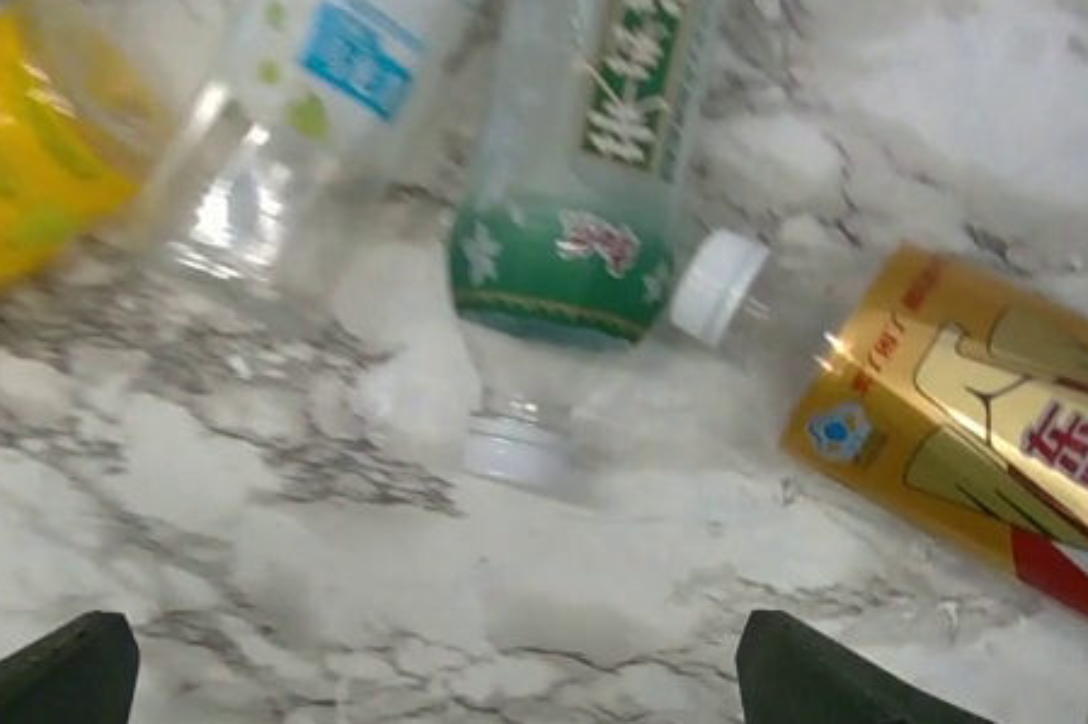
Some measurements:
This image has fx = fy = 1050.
Suppose the robot spins its wrist half a turn around the camera's viewing axis. Would the green label at <653, 32> then appear left or right of the blue label at <359, 52>? left
Which direction, as seen by the camera, would carry the blue label at <359, 52> toward the green label at <653, 32> rather than away from it: left or right? right
